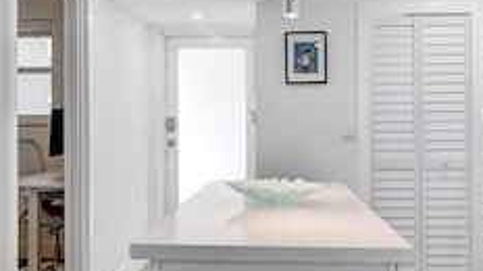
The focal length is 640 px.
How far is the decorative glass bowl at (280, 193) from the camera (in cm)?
235.5
